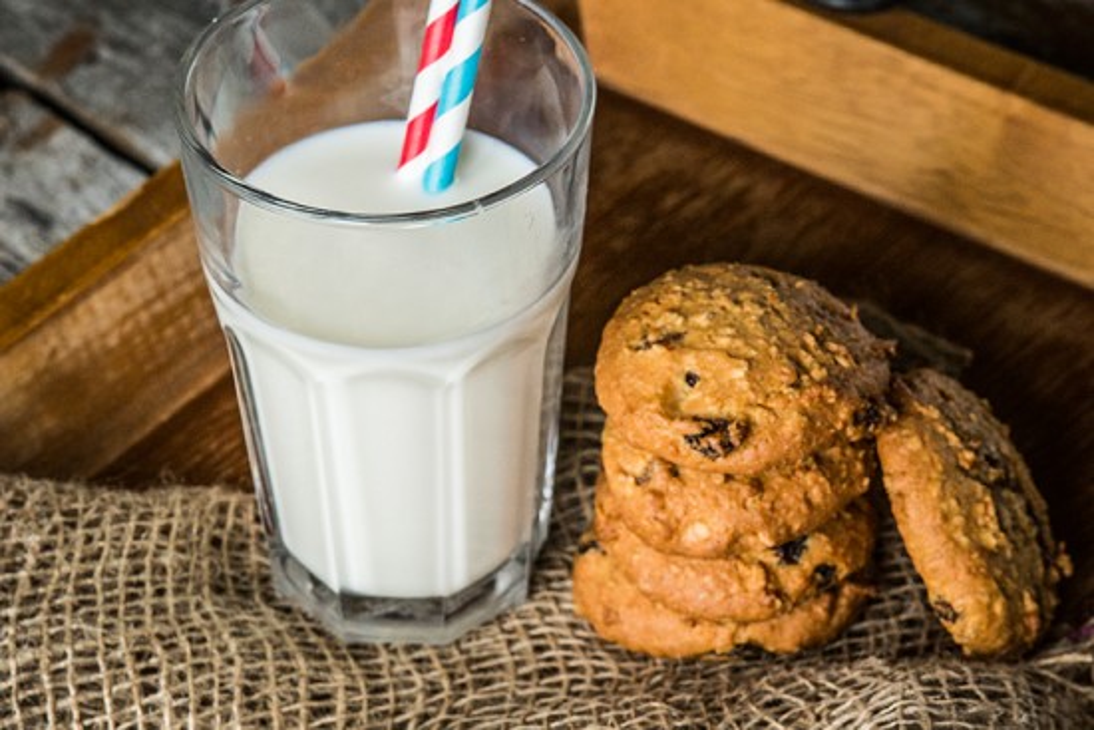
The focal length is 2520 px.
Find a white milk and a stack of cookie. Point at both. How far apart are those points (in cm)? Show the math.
White milk: pixel (398, 365), depth ~ 52.5 cm
Stack of cookie: pixel (732, 464), depth ~ 53.0 cm
Gap across the image ~ 7.3 cm
Depth gap = 53.0 - 52.5 = 0.5 cm
Distance = sqrt(gap across the image**2 + depth gap**2) = sqrt(7.3**2 + 0.5**2) = 7.3 cm
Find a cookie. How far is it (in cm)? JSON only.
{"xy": [697, 633], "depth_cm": 56.8}
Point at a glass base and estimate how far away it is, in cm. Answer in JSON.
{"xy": [402, 611], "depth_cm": 60.0}
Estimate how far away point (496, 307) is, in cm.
52.5
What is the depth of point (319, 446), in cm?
55.9
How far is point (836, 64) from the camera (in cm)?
66.4
